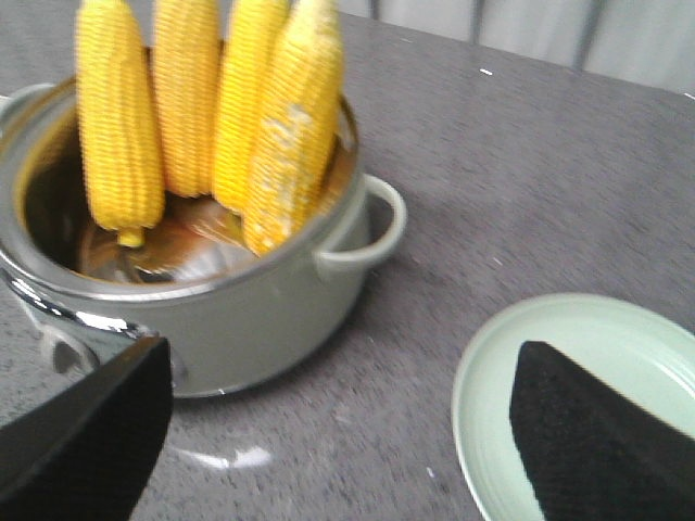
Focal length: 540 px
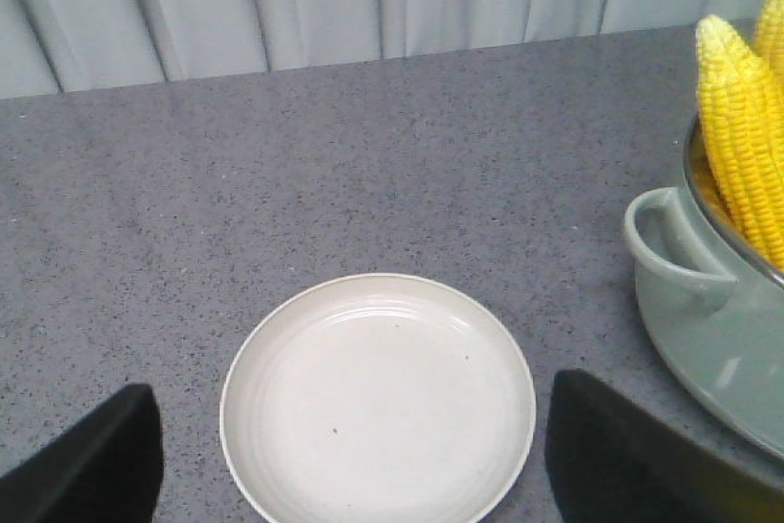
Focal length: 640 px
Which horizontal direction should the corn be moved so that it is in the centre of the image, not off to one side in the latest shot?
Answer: left
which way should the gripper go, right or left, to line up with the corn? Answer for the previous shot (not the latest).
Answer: left
